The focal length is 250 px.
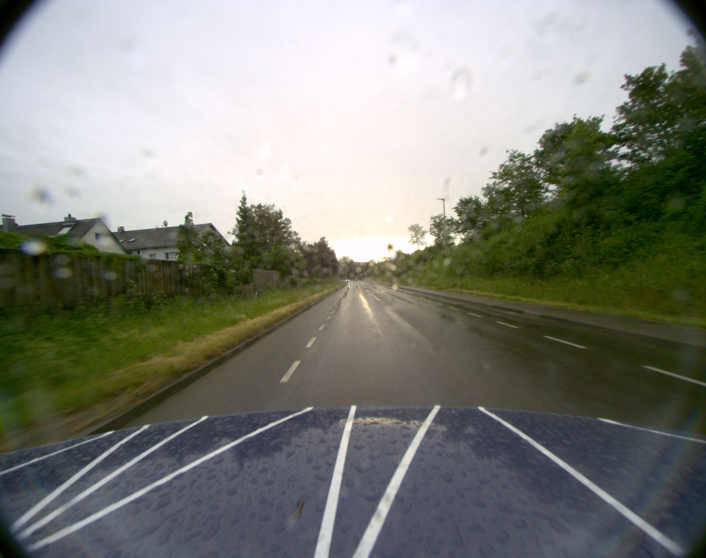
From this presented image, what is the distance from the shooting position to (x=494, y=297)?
527 inches

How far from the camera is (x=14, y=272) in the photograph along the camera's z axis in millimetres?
5587

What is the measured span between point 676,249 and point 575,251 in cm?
308

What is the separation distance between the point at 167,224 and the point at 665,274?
52222mm

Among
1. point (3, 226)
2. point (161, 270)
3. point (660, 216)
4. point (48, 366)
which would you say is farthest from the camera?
point (3, 226)

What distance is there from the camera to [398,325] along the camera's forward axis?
333 inches

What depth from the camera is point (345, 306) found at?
585 inches

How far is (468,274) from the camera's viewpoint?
2183 cm

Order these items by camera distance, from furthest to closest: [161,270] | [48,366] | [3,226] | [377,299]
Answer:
[3,226] → [377,299] → [161,270] → [48,366]

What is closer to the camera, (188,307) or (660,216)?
(188,307)

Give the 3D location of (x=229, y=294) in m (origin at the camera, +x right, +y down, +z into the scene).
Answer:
(-7.31, 0.77, 14.49)

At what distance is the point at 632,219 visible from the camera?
10531mm

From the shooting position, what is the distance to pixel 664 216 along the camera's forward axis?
10.9 metres

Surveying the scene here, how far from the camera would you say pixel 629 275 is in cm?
918

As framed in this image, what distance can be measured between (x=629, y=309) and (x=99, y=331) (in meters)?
15.5

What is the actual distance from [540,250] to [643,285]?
450cm

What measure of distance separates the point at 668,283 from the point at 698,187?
21.1 ft

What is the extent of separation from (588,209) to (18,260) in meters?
21.0

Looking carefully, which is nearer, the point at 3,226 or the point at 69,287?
the point at 69,287

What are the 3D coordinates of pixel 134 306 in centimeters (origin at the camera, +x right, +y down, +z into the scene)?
(-698, 78, 788)

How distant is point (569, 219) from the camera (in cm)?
1303

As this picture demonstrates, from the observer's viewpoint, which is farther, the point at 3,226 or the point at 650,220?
the point at 3,226

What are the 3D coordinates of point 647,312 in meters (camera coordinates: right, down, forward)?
(8.94, 0.93, 7.57)
